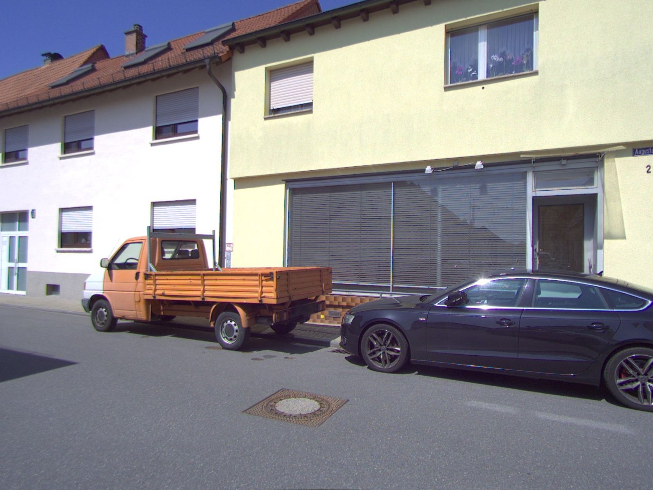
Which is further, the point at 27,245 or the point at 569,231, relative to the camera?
the point at 27,245

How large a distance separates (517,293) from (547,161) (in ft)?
11.4

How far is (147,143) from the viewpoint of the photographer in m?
11.6

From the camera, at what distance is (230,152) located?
33.1 ft

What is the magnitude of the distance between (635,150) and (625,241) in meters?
1.44

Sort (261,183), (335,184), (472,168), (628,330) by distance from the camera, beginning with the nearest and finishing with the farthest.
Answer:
(628,330) → (472,168) → (335,184) → (261,183)

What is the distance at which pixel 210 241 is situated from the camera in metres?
8.95

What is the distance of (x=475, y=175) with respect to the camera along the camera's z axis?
26.1ft

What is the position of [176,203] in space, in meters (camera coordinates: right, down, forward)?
(-4.21, -1.10, 11.20)

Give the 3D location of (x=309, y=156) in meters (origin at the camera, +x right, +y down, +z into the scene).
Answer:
(-0.40, -1.94, 9.14)

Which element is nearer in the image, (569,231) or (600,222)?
(600,222)

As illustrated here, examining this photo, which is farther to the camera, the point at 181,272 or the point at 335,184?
the point at 335,184

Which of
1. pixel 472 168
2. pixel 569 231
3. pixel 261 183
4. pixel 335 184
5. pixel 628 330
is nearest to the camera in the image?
pixel 628 330

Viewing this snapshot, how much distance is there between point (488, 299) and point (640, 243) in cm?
271

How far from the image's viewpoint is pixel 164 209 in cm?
1139

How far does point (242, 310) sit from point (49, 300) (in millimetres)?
9567

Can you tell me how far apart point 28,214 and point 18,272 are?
244 cm

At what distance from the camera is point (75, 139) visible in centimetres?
1323

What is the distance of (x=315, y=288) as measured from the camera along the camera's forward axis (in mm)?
7264

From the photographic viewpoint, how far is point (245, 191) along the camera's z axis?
1006 cm

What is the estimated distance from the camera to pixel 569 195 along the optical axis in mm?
7565

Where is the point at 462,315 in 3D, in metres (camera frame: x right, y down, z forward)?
(1.69, 0.84, 5.00)

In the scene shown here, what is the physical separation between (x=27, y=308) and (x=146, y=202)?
4.24m
